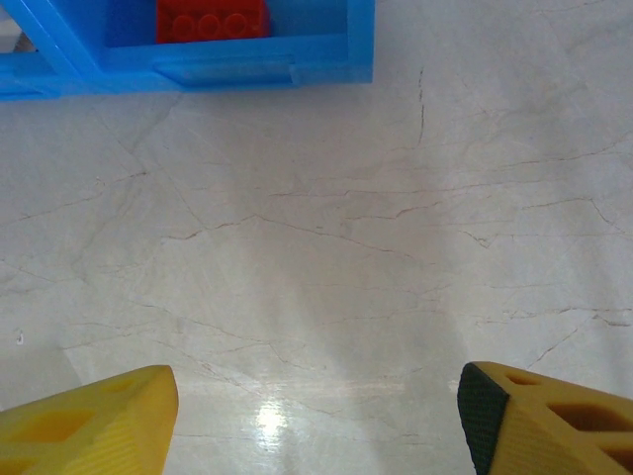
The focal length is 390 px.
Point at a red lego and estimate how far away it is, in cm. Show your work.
Location: (183, 20)
Endpoints: (156, 21), (269, 21)
Size in pixels = 269 - 156 = 113 px
True size ~ 6.6 cm
Depth = focal length * true size / size in pixels = 390 * 6.6 / 113 = 22.8 cm
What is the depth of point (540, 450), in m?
0.063
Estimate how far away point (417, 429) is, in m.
0.252
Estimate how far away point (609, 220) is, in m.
0.226
